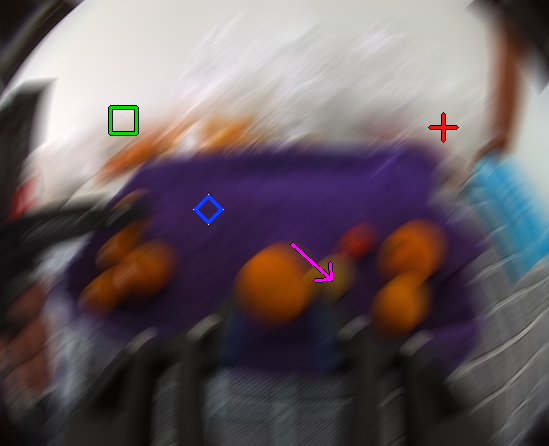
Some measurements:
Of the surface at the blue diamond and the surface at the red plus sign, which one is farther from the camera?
The surface at the red plus sign

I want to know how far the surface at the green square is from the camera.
0.259 m

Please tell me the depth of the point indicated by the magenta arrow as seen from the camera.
0.122 m

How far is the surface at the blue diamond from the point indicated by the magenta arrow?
0.141 m

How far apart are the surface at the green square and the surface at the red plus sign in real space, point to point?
0.552 m

